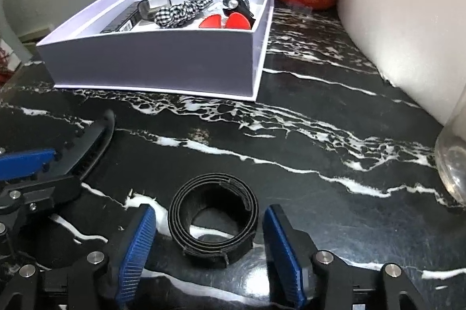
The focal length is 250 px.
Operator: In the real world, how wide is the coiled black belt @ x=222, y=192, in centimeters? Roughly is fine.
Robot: Roughly 4 centimeters
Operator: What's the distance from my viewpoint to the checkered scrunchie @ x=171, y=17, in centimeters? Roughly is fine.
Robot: Roughly 25 centimeters
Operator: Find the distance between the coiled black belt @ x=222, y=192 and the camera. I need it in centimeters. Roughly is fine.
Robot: Roughly 12 centimeters
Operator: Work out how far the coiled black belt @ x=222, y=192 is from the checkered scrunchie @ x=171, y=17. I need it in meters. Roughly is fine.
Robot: Roughly 0.22 meters
